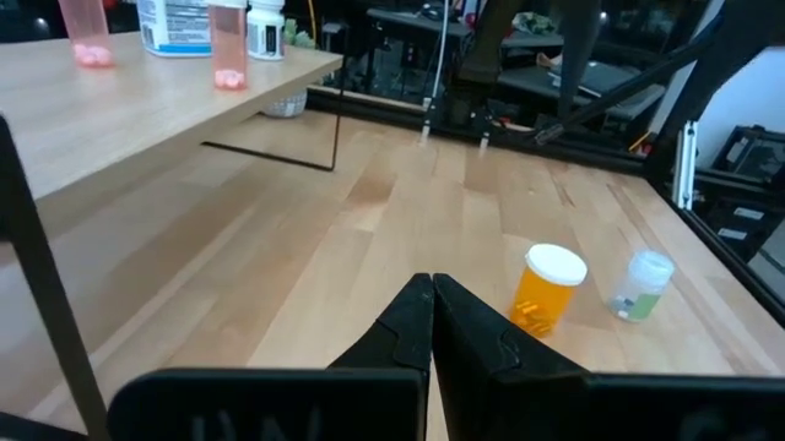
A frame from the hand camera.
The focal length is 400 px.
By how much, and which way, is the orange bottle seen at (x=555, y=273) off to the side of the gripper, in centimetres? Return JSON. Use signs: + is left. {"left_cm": -11.3}
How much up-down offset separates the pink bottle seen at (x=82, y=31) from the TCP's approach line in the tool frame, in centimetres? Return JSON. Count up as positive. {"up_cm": 9.1}
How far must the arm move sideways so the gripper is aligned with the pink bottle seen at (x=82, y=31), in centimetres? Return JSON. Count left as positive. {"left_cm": 24.1}
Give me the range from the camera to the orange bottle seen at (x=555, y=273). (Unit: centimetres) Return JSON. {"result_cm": 30.7}
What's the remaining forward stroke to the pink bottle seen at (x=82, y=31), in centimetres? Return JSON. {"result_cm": 22.3}
